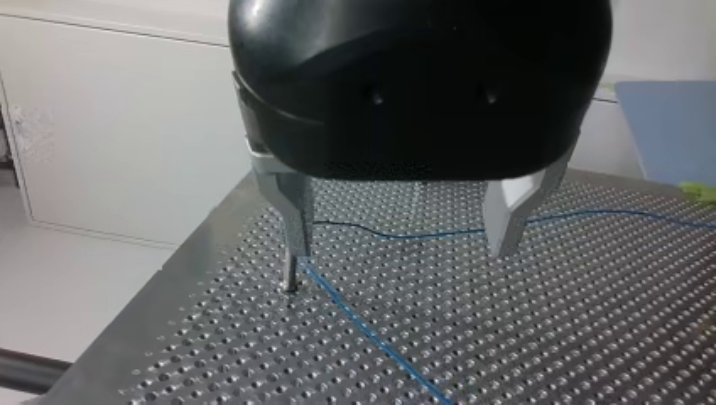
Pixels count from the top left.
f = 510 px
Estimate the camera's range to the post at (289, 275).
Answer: The depth is 505 millimetres.
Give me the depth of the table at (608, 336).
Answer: The depth is 510 millimetres.
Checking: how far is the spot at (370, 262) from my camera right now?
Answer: The camera is 573 millimetres from the spot at (370, 262).
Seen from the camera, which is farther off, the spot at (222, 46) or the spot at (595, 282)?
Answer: The spot at (222, 46) is deeper.
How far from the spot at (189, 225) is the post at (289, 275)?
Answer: Roughly 1244 millimetres in a straight line.
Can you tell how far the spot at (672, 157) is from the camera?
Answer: Depth: 1048 millimetres.
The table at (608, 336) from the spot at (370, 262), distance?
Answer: Around 252 millimetres, point to point.
